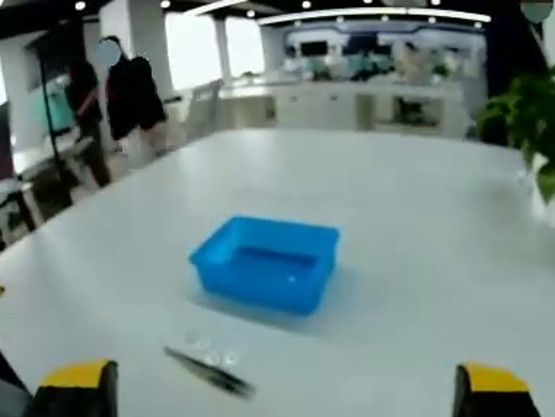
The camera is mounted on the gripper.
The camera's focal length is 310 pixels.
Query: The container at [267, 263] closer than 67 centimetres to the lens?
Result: yes
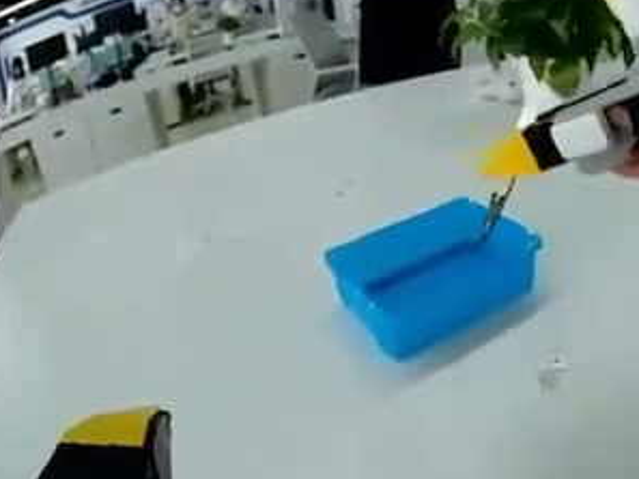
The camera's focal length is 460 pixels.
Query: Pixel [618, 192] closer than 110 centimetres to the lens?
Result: yes
